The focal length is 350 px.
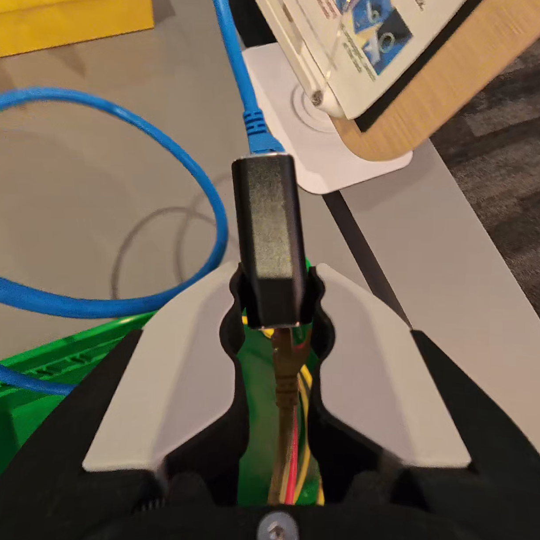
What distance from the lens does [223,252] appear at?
0.27 meters

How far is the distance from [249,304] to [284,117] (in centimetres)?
39.0

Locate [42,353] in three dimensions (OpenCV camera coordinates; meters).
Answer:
(-0.151, 0.056, 0.240)

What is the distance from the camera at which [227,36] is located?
13.9 cm

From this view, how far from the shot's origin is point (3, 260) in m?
0.36

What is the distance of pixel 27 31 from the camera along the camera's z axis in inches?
16.45

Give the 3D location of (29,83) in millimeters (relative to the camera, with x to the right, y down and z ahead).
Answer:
(-273, -211, 428)

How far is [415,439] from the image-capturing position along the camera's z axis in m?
0.06

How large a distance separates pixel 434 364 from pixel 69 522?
77mm

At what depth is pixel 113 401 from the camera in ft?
0.25

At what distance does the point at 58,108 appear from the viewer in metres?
0.42

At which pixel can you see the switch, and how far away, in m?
(268, 239), 0.115 m

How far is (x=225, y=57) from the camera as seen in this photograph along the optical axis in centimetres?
47.7
